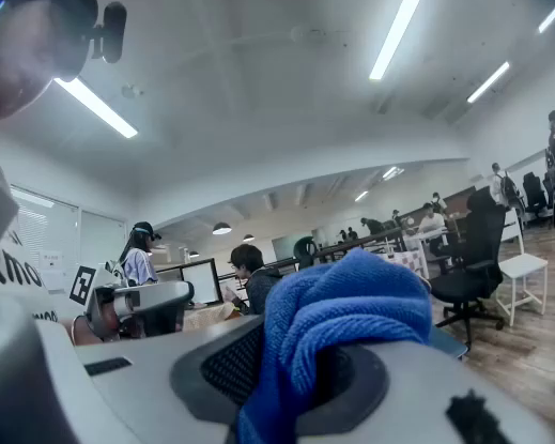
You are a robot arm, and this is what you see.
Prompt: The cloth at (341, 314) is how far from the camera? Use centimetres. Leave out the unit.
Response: 7.3

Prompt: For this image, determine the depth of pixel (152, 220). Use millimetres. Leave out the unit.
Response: 2504

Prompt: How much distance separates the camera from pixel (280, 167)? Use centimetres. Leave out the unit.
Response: 260.0

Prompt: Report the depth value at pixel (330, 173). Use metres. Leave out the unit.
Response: 2.558

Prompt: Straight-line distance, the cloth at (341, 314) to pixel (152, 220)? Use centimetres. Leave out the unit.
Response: 333.3

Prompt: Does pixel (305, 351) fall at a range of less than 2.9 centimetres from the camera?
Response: No

